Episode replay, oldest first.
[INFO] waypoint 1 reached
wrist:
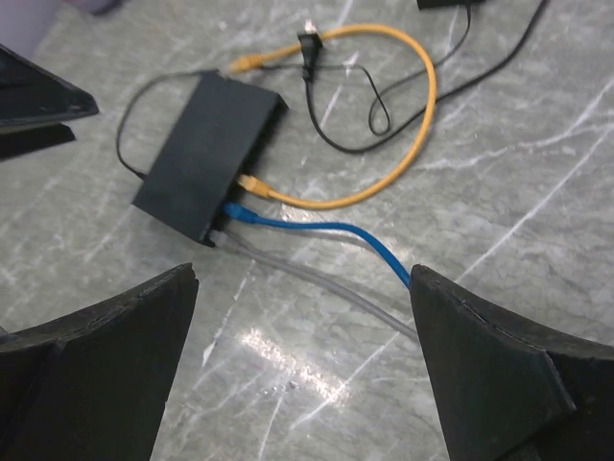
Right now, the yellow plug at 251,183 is 0.212 meters from the gripper tips.
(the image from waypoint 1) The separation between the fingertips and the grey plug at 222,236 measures 0.209 meters.
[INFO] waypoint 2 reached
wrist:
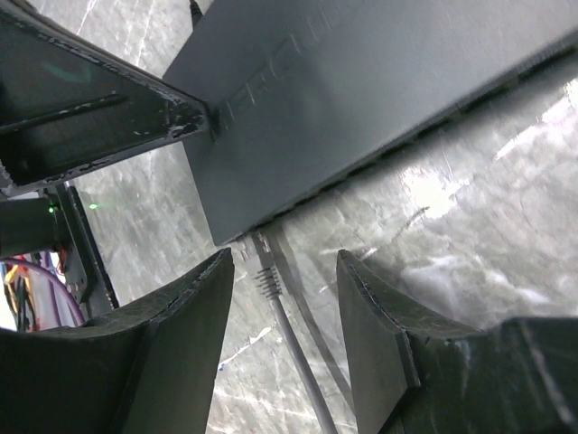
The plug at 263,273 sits 0.024 meters from the gripper's fingertips.
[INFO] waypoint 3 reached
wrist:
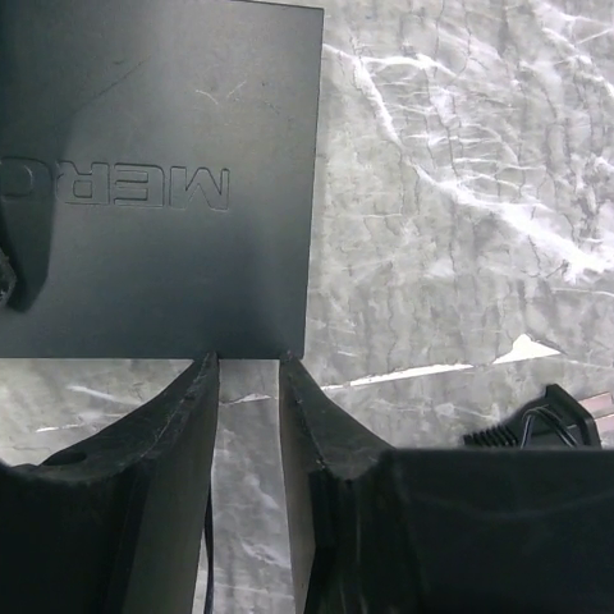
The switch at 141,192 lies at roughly 0.138 meters from the camera.
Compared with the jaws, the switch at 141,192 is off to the left.
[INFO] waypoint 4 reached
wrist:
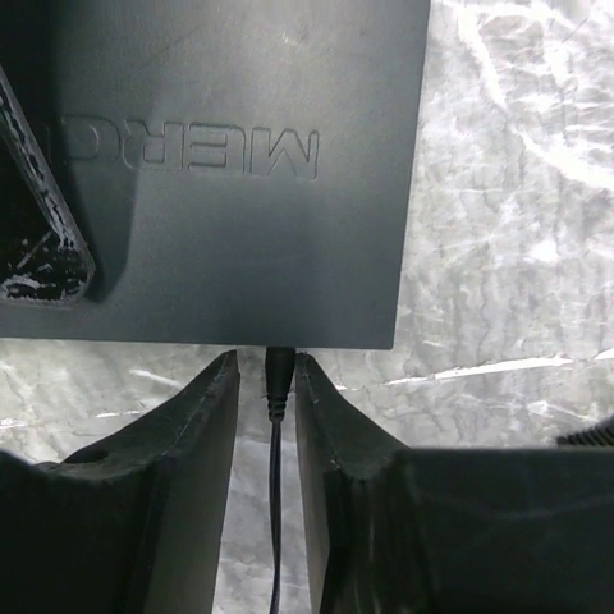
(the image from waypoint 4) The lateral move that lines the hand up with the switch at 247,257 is 0.004 meters left.
